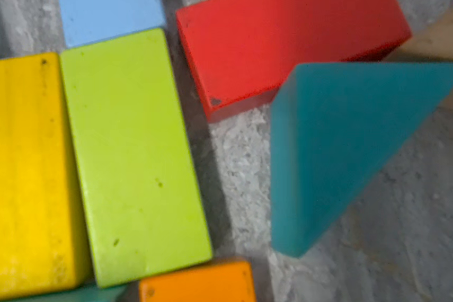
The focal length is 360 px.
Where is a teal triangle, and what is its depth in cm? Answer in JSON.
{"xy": [347, 110], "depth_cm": 7.6}
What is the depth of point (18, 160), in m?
0.085
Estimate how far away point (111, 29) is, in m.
0.092
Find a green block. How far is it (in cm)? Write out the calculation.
Pixel: (135, 166)
Edge pixels: (104, 41), (156, 274)
Size in pixels = sqrt((156 - 104)**2 + (274 - 41)**2) = 239 px
Actual size ~ 5.5 cm
Distance = focal length * actual size / size in pixels = 360 * 5.5 / 239 = 8.3 cm
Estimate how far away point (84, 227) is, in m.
0.089
